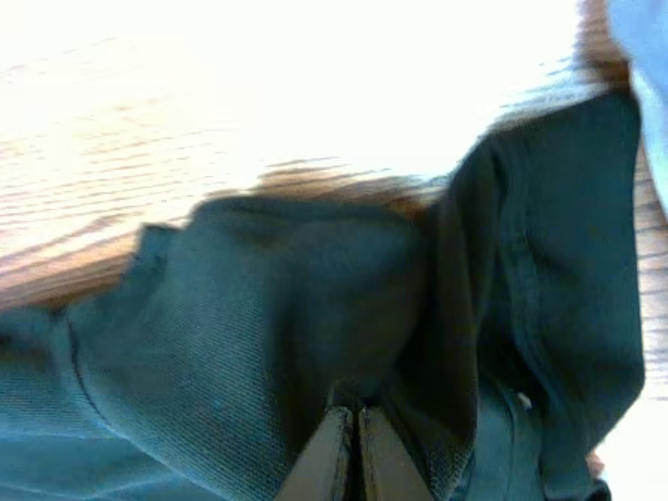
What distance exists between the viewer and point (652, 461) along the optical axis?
0.240m

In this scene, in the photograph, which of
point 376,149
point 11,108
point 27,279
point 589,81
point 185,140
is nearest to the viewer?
point 589,81

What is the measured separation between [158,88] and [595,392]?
262mm

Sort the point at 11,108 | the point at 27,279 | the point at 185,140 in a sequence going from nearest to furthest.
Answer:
the point at 185,140 < the point at 11,108 < the point at 27,279

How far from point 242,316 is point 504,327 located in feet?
0.382

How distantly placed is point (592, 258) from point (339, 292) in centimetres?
11.3

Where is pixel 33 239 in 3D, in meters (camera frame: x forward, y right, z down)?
(0.321, -0.195, -0.007)

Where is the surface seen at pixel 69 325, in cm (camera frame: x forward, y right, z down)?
(29.5, -15.8, 4.5)

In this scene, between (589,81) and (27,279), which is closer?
(589,81)

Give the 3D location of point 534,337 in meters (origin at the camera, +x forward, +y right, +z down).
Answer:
(0.210, 0.089, 0.039)

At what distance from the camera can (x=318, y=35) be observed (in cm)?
22.8

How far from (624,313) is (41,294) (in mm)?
351

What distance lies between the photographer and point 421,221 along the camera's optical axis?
0.777 ft

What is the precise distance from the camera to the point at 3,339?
0.333 m

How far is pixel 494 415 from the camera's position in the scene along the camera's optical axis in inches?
7.42

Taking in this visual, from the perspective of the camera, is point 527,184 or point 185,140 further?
point 185,140

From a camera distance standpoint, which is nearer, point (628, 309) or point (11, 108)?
point (628, 309)

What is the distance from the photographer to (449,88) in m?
0.218

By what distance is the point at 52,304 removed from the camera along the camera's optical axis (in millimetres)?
333

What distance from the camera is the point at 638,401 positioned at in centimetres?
23.3

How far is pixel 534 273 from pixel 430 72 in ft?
0.334

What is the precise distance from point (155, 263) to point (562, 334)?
0.219 metres

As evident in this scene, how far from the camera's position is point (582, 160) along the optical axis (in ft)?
0.659
